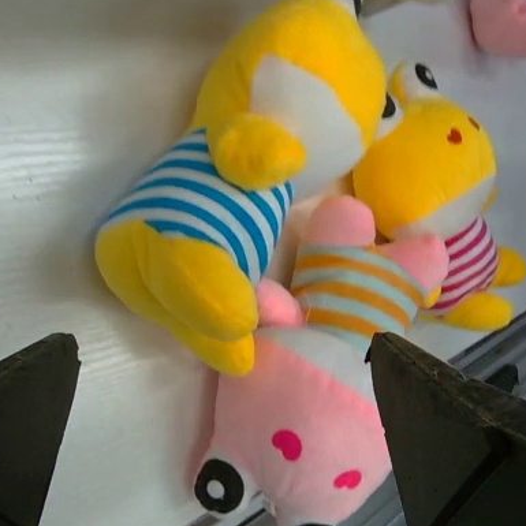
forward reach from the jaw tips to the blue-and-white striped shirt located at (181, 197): 8.4 centimeters.
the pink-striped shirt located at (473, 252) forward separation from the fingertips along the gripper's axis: 17.7 centimeters.
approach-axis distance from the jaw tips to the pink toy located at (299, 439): 2.4 centimeters.
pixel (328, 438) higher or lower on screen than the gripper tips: Lower.
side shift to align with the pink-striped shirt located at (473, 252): Right 17.2 centimeters.
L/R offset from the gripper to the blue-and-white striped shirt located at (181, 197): Left 2.0 centimeters.
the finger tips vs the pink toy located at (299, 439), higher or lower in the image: Higher.
